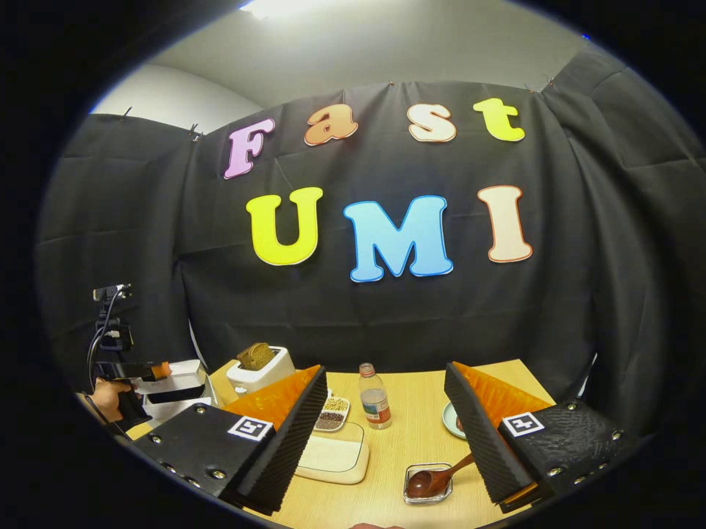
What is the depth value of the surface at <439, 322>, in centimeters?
Around 76 centimeters.
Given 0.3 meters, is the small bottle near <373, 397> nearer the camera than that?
No.
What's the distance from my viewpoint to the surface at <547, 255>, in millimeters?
Around 641 millimeters.
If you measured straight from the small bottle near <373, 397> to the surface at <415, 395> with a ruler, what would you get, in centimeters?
Around 21 centimeters.
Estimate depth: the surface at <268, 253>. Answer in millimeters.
Around 885 millimeters.
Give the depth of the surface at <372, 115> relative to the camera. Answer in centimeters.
Around 81 centimeters.
